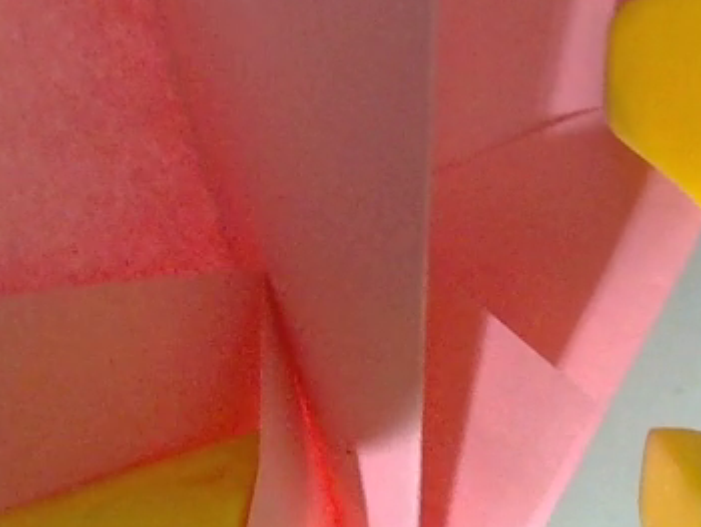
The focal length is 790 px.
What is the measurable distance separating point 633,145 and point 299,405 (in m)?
0.049

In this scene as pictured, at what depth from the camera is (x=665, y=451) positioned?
0.267ft

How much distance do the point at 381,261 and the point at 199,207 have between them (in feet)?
0.079

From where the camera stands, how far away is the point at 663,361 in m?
0.148

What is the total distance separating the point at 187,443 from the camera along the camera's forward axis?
0.292 feet

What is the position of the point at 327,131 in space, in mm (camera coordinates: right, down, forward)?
(-2, -12, 73)

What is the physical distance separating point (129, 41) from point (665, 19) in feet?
0.179

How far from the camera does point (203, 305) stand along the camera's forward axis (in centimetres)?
8.6

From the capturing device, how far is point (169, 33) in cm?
8.2

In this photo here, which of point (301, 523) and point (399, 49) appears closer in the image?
point (399, 49)

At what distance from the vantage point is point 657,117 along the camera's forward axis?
0.078m

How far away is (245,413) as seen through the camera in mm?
92

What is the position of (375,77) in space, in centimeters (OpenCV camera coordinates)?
(0.2, -1.6, 6.8)

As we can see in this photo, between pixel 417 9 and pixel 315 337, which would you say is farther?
pixel 315 337

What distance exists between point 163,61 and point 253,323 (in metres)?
0.030

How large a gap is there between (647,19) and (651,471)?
50mm

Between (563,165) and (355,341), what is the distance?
0.032 metres

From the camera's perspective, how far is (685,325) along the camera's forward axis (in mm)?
148

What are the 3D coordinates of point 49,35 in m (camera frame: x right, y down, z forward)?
(-0.029, -0.022, 0.079)

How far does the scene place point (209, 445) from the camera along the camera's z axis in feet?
0.301

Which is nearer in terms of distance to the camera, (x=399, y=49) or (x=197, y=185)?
(x=399, y=49)
